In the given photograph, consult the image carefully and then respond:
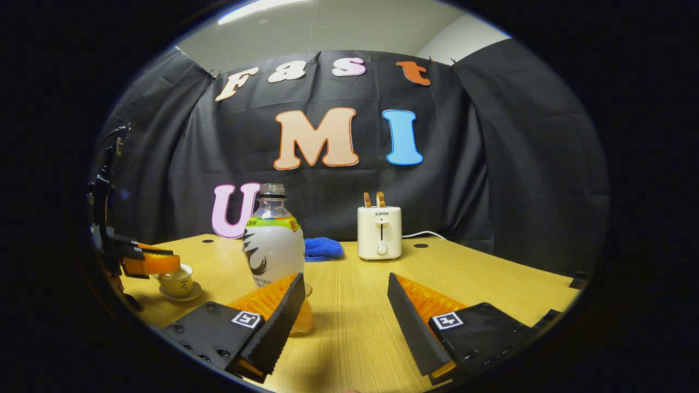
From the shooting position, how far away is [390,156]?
753 mm

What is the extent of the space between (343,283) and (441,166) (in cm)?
72.2

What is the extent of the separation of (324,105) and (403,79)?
1.675 feet

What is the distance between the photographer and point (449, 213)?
761 mm

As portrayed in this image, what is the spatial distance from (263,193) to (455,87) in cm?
122.2

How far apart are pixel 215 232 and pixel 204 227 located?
112 millimetres

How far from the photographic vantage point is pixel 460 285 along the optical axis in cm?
26.7

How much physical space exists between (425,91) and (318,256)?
1072 millimetres

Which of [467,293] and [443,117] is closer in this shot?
[467,293]

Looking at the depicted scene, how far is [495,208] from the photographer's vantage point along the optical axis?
0.696 m

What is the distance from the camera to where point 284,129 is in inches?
28.06

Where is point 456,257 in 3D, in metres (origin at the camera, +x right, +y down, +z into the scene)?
(0.334, 0.200, 0.449)

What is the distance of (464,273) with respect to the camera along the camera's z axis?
32.3cm

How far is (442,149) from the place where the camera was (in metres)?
0.744

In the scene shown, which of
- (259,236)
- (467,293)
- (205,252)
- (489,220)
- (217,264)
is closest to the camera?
(259,236)

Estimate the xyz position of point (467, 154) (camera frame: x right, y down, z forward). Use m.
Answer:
(0.611, -0.274, 0.737)

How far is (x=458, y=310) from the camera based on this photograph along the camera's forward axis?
6.4 centimetres

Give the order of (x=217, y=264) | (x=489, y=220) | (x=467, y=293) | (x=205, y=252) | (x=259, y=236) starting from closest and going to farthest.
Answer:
(x=259, y=236)
(x=467, y=293)
(x=217, y=264)
(x=205, y=252)
(x=489, y=220)

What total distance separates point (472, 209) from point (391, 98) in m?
0.777

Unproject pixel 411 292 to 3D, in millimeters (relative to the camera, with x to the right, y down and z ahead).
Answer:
(45, 76, 106)

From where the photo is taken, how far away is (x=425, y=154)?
756 mm

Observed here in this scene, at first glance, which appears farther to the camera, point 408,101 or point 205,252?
point 408,101
